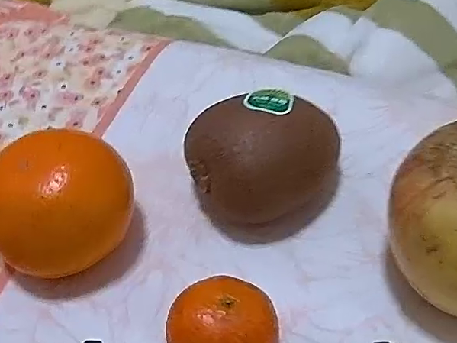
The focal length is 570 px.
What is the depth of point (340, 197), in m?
0.238
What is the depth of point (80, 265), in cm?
20.2
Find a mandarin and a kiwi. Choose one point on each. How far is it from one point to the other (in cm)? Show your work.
Mandarin: at (54, 207), depth: about 18.9 cm
Kiwi: at (262, 152), depth: about 20.7 cm
Offset across the image: about 7.4 cm
Depth offset = 20.7 - 18.9 = 1.8 cm
Total distance = sqrt(offset across the image^2 + depth offset^2) = sqrt(7.4^2 + 1.8^2) = 7.6 cm
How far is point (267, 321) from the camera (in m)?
0.177
